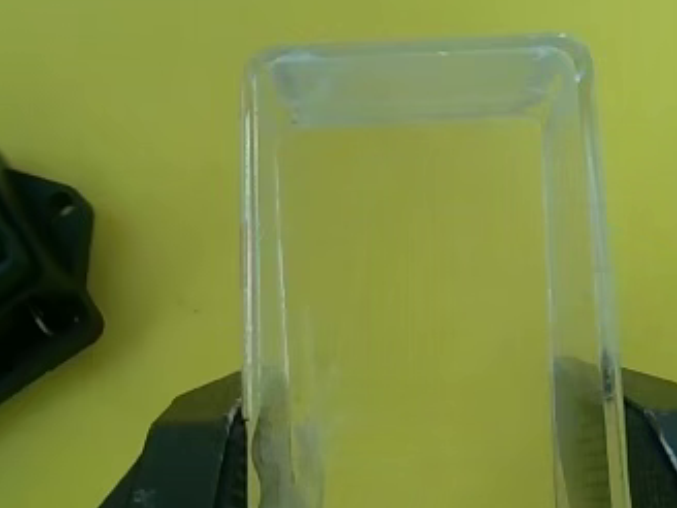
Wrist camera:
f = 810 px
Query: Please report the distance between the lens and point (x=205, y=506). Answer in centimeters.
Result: 6.7 cm
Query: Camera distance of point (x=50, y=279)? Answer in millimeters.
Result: 139 mm
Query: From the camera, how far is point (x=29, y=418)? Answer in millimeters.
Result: 146 mm
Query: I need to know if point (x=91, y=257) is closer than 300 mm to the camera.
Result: yep
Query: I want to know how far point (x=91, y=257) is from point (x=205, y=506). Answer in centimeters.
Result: 9.5 cm
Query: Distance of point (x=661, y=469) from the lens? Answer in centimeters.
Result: 7.1 cm
